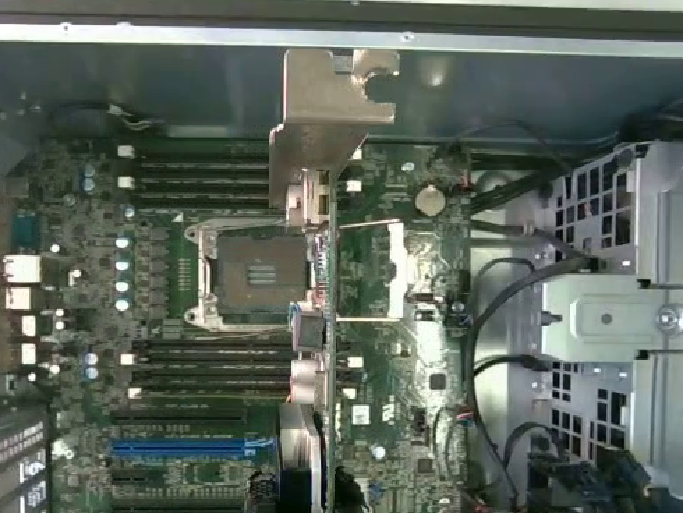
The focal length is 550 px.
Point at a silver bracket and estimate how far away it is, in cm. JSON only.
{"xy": [601, 318], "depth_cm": 29.7}
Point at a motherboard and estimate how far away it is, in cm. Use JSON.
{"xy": [160, 287], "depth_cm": 36.6}
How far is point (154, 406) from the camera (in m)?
0.369
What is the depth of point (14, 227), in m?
0.354
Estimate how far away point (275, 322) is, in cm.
37.0
